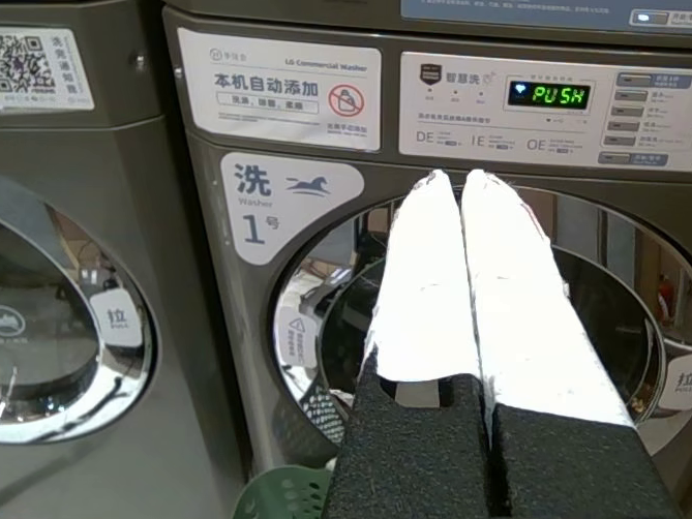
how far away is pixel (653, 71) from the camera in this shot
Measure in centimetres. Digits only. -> 54.0
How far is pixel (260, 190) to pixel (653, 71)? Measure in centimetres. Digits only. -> 39.2
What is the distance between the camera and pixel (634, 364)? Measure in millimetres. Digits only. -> 791
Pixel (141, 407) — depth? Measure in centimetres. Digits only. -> 102.5
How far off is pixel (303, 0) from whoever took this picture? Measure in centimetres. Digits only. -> 55.4
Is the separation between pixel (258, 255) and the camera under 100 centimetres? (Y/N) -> Y
